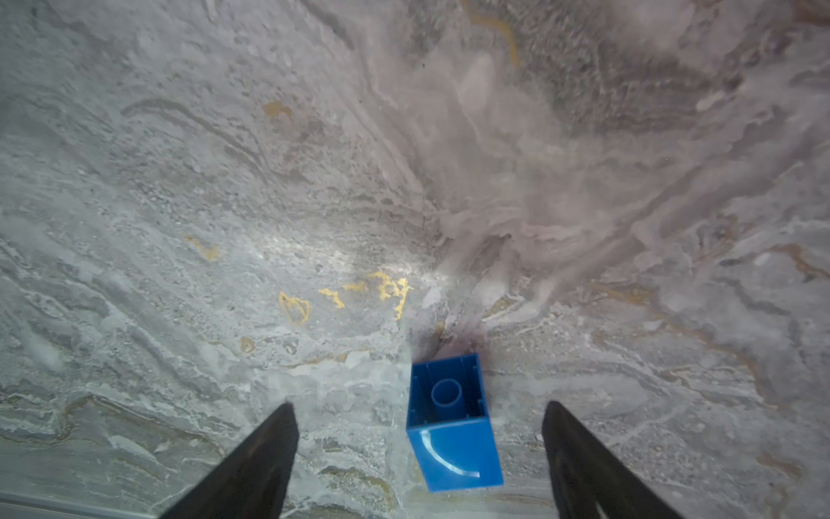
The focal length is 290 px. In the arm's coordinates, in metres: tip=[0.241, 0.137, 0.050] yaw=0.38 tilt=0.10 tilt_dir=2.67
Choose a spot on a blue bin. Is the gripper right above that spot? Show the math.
Blue bin: at (448, 420)
Spot straight below the gripper: (420, 336)
Gap right in the picture ≈ 0.012 m
Gap up in the picture ≈ -0.012 m
Picture right, in the arm's axes = (cos(yaw), sin(yaw)) = (cos(0.38), sin(0.38)) = (0.929, 0.371)
Picture up, in the arm's axes = (-sin(yaw), cos(yaw)) = (-0.371, 0.929)
Move = gap right · picture right + gap up · picture up = 0.012 · (0.929, 0.371) + (-0.012) · (-0.371, 0.929) = (0.016, -0.007) m
Target = tip + move = (0.241, 0.137) + (0.016, -0.007) = (0.257, 0.130) m
Distance to move = √(0.016² + (-0.007)²) = 0.017 m
Lined up (within 0.02 m)? 0.017 < 0.02, so yes
